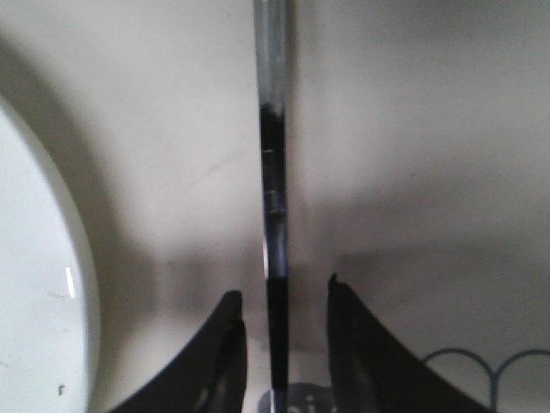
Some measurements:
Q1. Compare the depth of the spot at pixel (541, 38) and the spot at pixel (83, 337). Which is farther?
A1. the spot at pixel (83, 337)

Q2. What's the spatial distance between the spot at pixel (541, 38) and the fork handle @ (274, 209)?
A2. approx. 81 mm

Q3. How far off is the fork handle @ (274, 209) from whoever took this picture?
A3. approx. 128 mm

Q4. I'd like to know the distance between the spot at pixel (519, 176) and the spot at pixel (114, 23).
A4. approx. 119 mm

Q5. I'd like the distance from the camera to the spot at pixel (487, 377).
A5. approx. 126 mm

